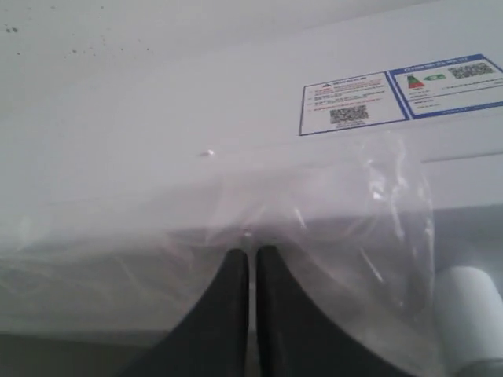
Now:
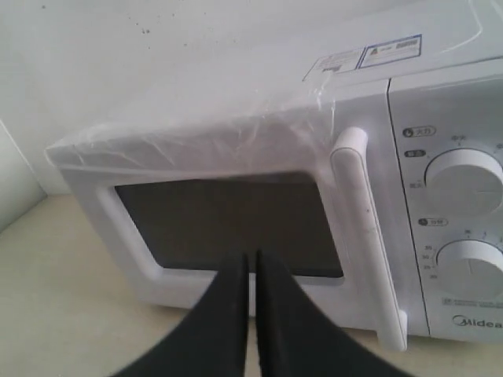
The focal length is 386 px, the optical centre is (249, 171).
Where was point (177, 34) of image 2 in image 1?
[60, 37]
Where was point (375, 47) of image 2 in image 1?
[407, 73]
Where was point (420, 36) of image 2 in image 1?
[485, 58]
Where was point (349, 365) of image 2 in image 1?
on the gripper
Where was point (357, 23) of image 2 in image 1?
[330, 34]
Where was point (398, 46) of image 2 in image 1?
[457, 75]
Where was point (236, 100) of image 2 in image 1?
[171, 169]
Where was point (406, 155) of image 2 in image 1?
out of view
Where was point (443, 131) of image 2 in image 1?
out of view
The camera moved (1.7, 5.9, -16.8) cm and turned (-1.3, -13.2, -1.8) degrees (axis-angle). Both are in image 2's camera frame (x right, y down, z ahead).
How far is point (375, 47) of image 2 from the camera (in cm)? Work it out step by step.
Match in image 1: (407, 73)
Lens distortion: small
With the camera's turn undone = (407, 73) rotated by (1.3, 13.2, 1.8) degrees = (529, 57)
Shift in x = 529 - 375 = 154 px
Pixels from centre = 529 - 249 = 280 px
Depth = (focal length * move right - pixels from centre * move ahead) / shift = (386 * 1.7 - 280 * (-16.8)) / 154 = (656.2 - (-4704)) / 154 = 5360.2 / 154 = 34.8 cm
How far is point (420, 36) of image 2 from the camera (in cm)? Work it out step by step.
Match in image 1: (485, 58)
Lens distortion: small
With the camera's turn undone = (485, 58) rotated by (1.3, 13.2, 1.8) degrees = (638, 35)
Shift in x = 638 - 420 = 218 px
Pixels from centre = 638 - 249 = 389 px
Depth = (focal length * move right - pixels from centre * move ahead) / shift = (386 * 1.7 - 389 * (-16.8)) / 218 = (656.2 - (-6535.2)) / 218 = 7191.4 / 218 = 33.0 cm
